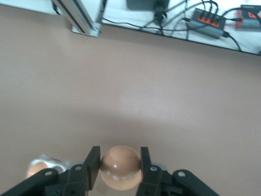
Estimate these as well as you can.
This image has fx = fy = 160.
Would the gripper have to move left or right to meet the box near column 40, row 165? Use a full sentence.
Compared with the jaws, the box near column 40, row 165 is off to the left.

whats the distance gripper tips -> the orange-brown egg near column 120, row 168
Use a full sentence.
From the fingertips, the distance to the orange-brown egg near column 120, row 168 comes to 1.8 centimeters.

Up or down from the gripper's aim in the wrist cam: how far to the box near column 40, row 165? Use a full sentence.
Relative to where the jaws point in the wrist view, the box near column 40, row 165 is 14.1 centimeters down.

